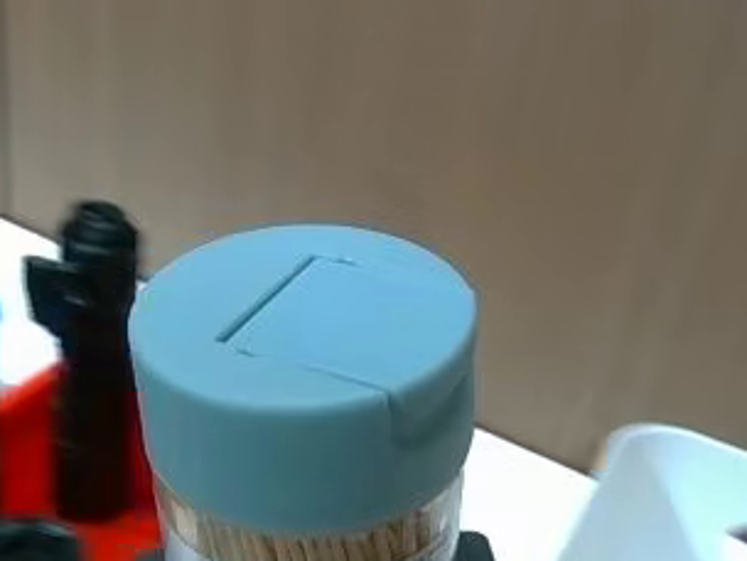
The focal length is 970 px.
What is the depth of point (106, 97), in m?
0.653
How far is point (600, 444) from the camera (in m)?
0.555
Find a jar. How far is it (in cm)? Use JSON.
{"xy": [301, 353], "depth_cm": 11.6}
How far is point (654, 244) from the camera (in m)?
0.493
